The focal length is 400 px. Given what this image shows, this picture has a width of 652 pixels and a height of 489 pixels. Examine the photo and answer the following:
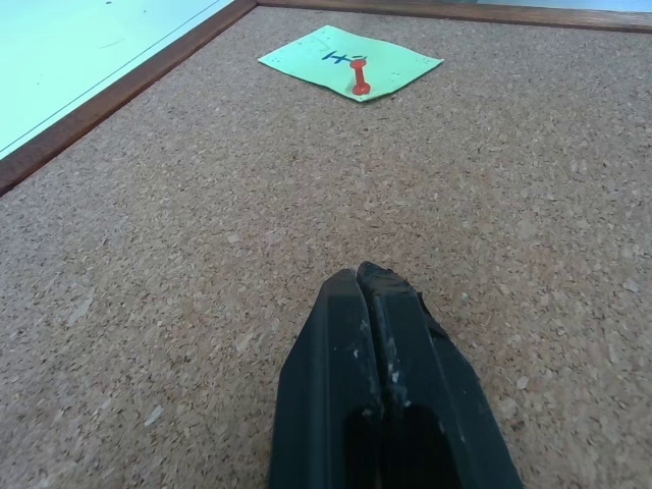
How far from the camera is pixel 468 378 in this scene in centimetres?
6.6

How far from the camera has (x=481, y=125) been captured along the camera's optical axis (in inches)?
5.80

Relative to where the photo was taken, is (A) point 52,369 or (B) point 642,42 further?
(B) point 642,42

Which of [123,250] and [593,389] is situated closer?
[593,389]

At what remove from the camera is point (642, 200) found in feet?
0.382

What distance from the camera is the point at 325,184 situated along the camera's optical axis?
13.4cm

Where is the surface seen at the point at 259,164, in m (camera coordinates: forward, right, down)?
(0.145, -0.025, -0.030)

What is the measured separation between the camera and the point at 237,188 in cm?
13.7

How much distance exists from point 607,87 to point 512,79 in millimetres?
36

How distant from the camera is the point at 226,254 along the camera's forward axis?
0.389 ft

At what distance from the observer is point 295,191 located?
0.438 ft

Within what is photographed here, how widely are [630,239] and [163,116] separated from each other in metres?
0.178

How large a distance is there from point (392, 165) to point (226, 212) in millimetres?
58

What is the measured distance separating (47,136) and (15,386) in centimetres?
12.0

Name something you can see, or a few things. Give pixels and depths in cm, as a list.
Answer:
- red pin [358, 79]: 17.2 cm

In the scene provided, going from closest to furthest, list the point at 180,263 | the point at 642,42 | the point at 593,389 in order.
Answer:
the point at 593,389 < the point at 180,263 < the point at 642,42

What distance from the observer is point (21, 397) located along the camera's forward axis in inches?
3.76

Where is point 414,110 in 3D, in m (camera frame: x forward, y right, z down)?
(0.158, 0.035, -0.054)
